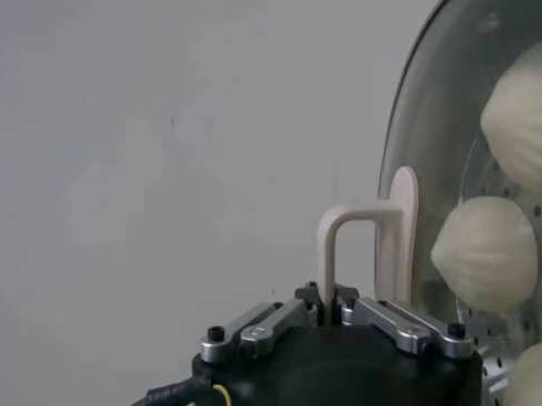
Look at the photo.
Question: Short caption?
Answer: Robot gripper at a steamer's handle

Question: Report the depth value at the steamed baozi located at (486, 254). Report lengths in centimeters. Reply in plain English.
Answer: It's roughly 23.2 centimetres from the lens.

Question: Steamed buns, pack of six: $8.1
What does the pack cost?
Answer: $8.1

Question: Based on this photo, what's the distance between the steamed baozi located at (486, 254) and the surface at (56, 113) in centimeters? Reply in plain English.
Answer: About 53.0 centimetres apart.

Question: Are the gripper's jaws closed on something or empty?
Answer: closed on something

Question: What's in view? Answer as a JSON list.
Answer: ["robot gripper", "white handle", "steamer", "white buns", "cable", "white surface"]

